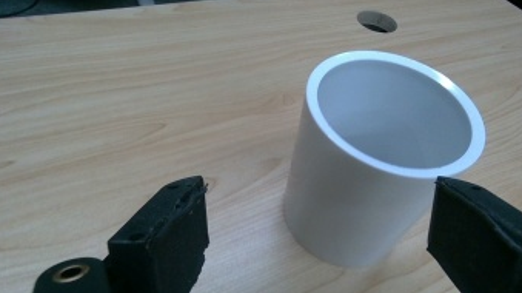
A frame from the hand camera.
[request] Check whether the white cup measures more than 45 mm from side to side.
A) Yes B) No
[reply] A
[request] Could you tell me how long the white cup is in the real world?
A) 57 mm B) 122 mm
[reply] B
